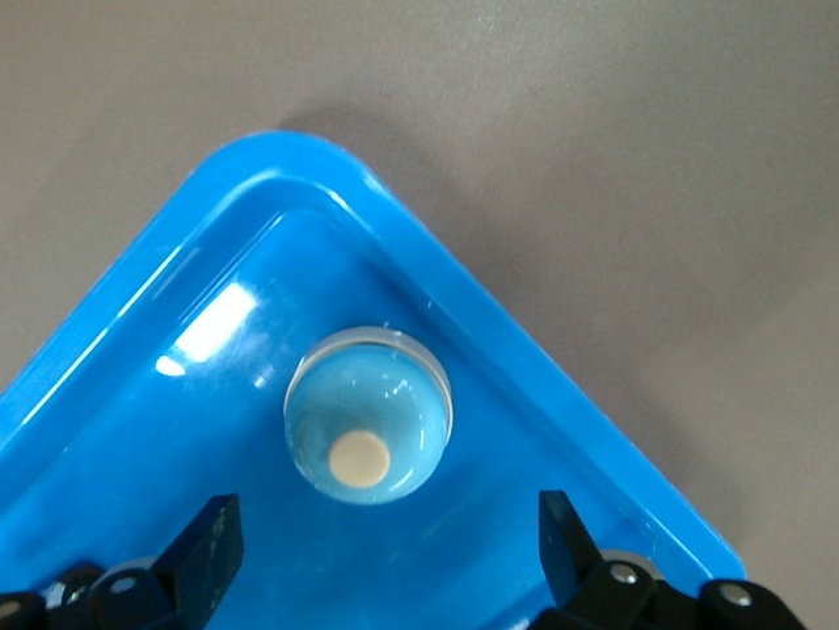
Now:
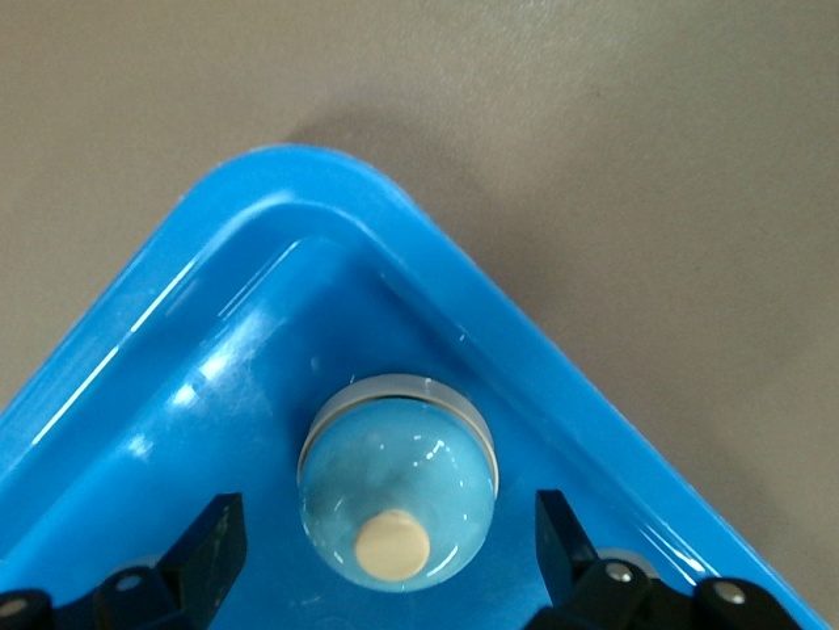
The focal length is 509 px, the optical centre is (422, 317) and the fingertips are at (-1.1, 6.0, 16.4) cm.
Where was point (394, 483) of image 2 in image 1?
[363, 411]
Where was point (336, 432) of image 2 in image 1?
[317, 370]
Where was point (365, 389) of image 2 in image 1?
[342, 336]
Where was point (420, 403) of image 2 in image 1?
[388, 349]
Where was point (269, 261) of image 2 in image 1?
[260, 230]
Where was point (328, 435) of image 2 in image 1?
[310, 373]
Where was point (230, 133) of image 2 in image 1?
[230, 121]
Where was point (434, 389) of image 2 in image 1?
[402, 339]
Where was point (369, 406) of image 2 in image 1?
[344, 350]
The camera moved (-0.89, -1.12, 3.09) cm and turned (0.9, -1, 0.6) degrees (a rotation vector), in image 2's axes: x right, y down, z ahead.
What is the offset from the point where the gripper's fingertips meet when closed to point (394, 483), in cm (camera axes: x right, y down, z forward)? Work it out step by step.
In image 1: (363, 411)
Lens distortion: small
Without the rotation = (363, 411) rotated by (-0.9, 1, -0.6) degrees = (373, 420)
Shift in y = 420 − 483 = -63 px
Pixels from centre = 420 − 317 = 103 px
Depth = (focal length × move down − pixels from centre × move ahead) / shift = (509 × (-1.12) − 103 × 3.09) / (-63) = (-570.08 − 318.27) / (-63) = -888.35 / (-63) = 14.1 cm
Right of the camera = (x − centre x) × depth / focal length = (394 − 422) × 14.1 / 509 = -0.8 cm
Down from the camera = (y − centre y) × depth / focal length = (483 − 317) × 14.1 / 509 = 4.6 cm
From the fingertips = (right, down, depth) − fingertips = (-0.8, 4.6, 14.1) − (-1.1, 6.0, 16.4) = (0.3, -1.4, -2.3) cm
Between the fingers? maybe
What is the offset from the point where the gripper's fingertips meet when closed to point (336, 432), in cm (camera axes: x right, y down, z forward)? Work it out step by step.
In image 1: (317, 370)
Lens distortion: small
Without the rotation = (317, 370) rotated by (-0.9, 1, -0.6) degrees = (327, 379)
Shift in y = 379 − 432 = -53 px
Pixels from centre = 379 − 317 = 62 px
Depth = (focal length × move down − pixels from centre × move ahead) / shift = (509 × (-1.12) − 62 × 3.09) / (-53) = (-570.08 − 191.58) / (-53) = -761.66 / (-53) = 14.4 cm
Right of the camera = (x − centre x) × depth / focal length = (336 − 422) × 14.4 / 509 = -2.4 cm
Down from the camera = (y − centre y) × depth / focal length = (432 − 317) × 14.4 / 509 = 3.3 cm
From the fingertips = (right, down, depth) − fingertips = (-2.4, 3.3, 14.4) − (-1.1, 6.0, 16.4) = (-1.3, -2.7, -2.0) cm
Between the fingers? no
